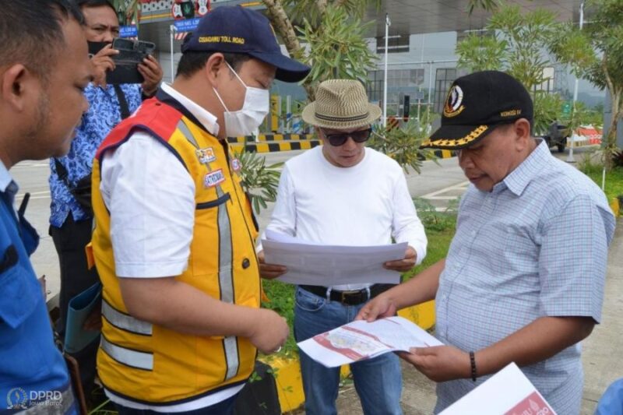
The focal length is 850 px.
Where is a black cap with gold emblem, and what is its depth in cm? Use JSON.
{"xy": [480, 109], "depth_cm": 191.3}
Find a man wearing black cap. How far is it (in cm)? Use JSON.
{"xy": [186, 228], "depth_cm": 174.6}
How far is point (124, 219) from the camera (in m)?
1.725
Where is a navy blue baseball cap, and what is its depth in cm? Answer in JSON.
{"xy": [244, 40], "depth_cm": 191.0}
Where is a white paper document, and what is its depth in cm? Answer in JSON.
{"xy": [365, 341], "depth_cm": 201.0}
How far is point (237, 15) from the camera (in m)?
1.917
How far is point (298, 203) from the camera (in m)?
2.620
